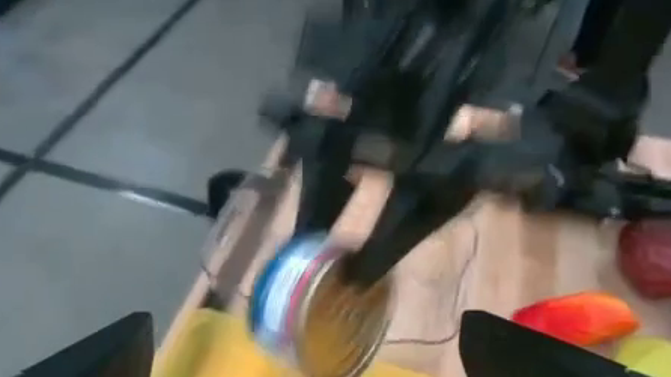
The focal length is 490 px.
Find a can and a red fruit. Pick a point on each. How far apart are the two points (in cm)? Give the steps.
Can: pixel (318, 316), depth ≈ 26.2 cm
Red fruit: pixel (659, 242), depth ≈ 52.1 cm
Difference in the image plane ≈ 39.9 cm
Depth difference = 52.1 − 26.2 = 25.9 cm
Total distance = √(difference in the image plane² + depth difference²) = √(39.9² + 25.9²) = 47.6 cm
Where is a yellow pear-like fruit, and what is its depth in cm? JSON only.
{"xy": [655, 356], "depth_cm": 43.6}
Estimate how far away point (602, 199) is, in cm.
61.2
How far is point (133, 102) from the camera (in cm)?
235.1
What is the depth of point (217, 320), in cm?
49.9
